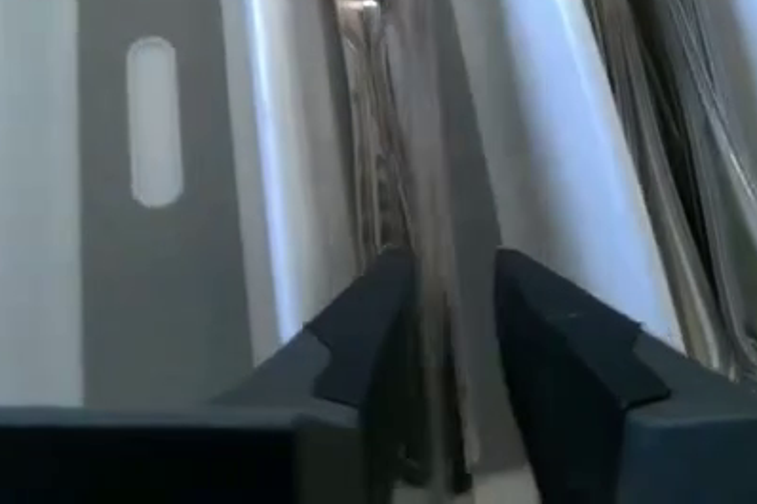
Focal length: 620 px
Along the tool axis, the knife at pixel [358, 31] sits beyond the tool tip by 0.042 metres.
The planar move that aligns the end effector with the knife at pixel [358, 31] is 0.019 metres left and 0.037 metres up.
